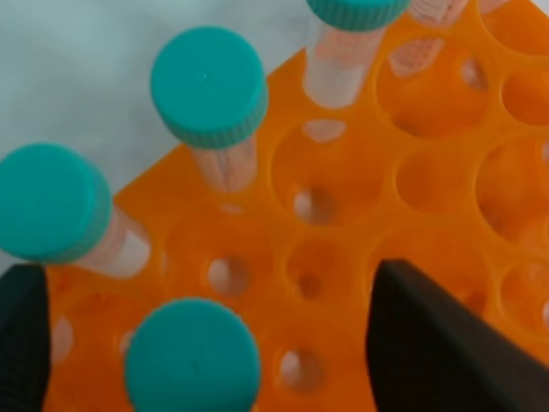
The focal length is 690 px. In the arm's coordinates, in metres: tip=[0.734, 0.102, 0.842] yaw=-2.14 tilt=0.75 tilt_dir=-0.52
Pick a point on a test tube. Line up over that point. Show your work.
Test tube: pixel (192, 359)
Where the gripper would land: (211, 311)
Error right in the image ≈ -0.003 m
Error up in the image ≈ -0.009 m
Image right, in the arm's axes = (cos(yaw), sin(yaw)) = (cos(-2.14), sin(-2.14)) = (-0.539, -0.842)
Image up, in the arm's axes = (-sin(yaw), cos(yaw)) = (0.842, -0.539)
Move = error right × image right + error up × image up = -0.003 × (-0.539, -0.842) + (-0.009) × (0.842, -0.539) = (-0.006, 0.007) m
Goal = tip + move = (0.734, 0.102) + (-0.006, 0.007) = (0.728, 0.109) m
Distance to move = √((-0.006)² + 0.007²) = 0.009 m
Lined up before moving (within 0.02 m)? 0.009 < 0.02, so yes
